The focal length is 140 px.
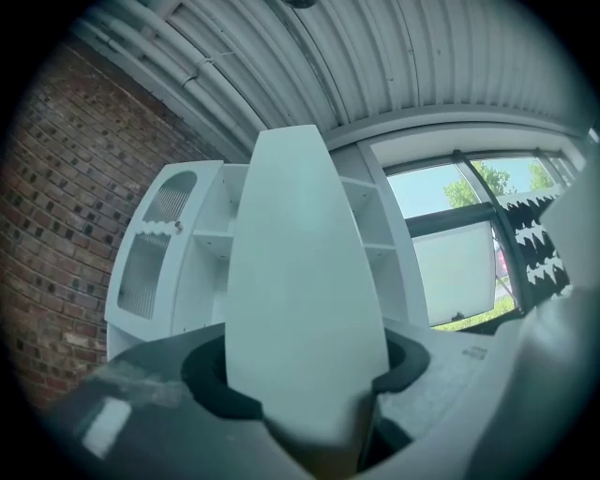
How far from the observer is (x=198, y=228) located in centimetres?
37.6

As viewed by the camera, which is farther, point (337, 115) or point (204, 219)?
point (337, 115)

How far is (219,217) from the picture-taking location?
530mm

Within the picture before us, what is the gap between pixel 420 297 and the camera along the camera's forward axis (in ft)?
1.696

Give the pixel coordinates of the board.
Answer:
(301, 301)

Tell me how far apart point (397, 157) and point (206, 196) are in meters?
1.482

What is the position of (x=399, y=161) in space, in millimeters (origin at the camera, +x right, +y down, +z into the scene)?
(929, -752, 1078)

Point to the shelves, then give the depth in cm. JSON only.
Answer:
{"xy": [197, 245], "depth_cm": 37.5}

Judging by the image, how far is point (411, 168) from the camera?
1043mm

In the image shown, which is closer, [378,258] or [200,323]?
[200,323]

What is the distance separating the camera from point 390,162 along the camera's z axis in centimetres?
110.5

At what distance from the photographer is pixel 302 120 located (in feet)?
3.574

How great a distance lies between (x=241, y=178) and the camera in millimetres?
537

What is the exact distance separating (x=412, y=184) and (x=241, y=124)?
149.5 centimetres

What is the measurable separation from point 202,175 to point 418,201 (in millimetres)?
1443

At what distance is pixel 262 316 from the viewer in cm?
6.4

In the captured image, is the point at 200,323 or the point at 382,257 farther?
the point at 382,257

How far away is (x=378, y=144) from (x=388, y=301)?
1.200m

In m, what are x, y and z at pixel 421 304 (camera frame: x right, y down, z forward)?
(0.551, 0.292, 0.504)
